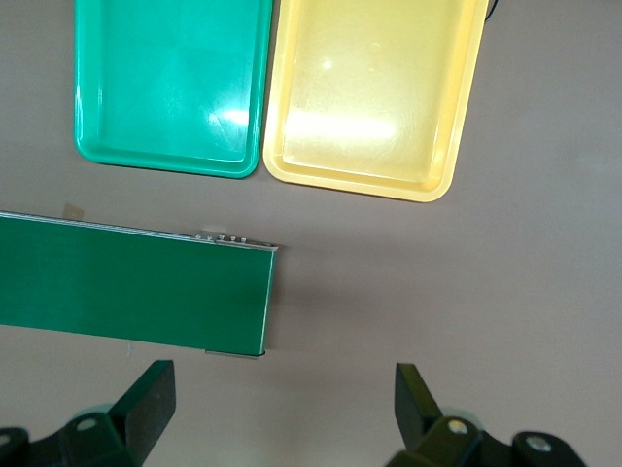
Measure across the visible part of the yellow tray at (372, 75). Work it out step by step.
Physical size ~ 26.4 cm
Opposite edges: (272, 77), (466, 102)
Size in the image = sqrt((466 - 272)**2 + (102 - 77)**2) = 196 px
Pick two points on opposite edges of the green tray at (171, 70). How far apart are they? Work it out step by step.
Physical size ~ 25.4 cm
Opposite edges: (75, 89), (263, 89)
Size in the image = 263 - 75 = 188 px
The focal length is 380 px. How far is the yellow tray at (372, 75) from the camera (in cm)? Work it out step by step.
Depth = focal length * physical size / size in the image = 380 * 26.4 / 196 = 51.2 cm
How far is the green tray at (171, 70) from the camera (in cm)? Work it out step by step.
Depth = focal length * physical size / size in the image = 380 * 25.4 / 188 = 51.3 cm
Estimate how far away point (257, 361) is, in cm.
59.4
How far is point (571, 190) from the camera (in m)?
0.555
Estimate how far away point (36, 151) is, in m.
0.534
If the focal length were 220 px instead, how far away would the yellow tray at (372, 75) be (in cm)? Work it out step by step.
Depth = focal length * physical size / size in the image = 220 * 26.4 / 196 = 29.6 cm
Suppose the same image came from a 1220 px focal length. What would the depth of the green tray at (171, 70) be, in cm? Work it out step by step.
Depth = focal length * physical size / size in the image = 1220 * 25.4 / 188 = 164.8 cm
